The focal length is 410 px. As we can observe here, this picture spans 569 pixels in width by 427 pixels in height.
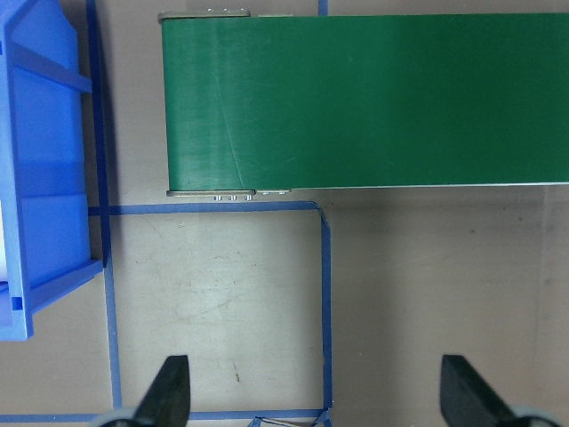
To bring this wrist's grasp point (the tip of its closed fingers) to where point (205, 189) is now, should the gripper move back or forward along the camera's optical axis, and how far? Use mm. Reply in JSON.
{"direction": "forward", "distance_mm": 214}

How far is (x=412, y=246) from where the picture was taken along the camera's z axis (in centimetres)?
45.1

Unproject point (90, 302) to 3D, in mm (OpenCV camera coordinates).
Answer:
(-218, 96, 457)

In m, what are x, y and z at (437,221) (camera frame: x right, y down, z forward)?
(0.164, 0.007, 0.448)

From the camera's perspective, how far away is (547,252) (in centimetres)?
45.2

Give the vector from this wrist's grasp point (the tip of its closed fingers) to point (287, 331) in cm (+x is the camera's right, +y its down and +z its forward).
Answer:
(-1.2, 7.2, 30.1)

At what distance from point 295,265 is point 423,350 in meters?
0.17

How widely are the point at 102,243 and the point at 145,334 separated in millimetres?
112

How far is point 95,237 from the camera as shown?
44.9cm

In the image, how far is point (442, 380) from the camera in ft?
0.47

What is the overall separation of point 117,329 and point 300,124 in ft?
1.00

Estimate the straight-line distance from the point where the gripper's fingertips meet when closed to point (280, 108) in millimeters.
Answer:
259

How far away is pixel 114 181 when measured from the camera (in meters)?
0.44

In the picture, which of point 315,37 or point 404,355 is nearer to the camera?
point 315,37

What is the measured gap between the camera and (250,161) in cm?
37.2

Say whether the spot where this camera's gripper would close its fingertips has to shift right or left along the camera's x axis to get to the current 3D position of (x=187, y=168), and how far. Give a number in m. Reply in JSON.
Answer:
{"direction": "left", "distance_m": 0.102}

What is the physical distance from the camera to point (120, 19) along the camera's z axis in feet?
1.39

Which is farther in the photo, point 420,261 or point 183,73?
point 420,261

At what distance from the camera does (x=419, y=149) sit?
1.221 feet

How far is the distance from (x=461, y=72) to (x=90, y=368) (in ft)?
1.62

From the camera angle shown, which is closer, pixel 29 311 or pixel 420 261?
pixel 29 311

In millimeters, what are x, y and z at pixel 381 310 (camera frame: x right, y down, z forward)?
(106, 105, 459)

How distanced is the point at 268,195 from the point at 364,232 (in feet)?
0.37

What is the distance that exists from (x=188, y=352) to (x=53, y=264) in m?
0.17

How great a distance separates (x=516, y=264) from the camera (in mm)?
453
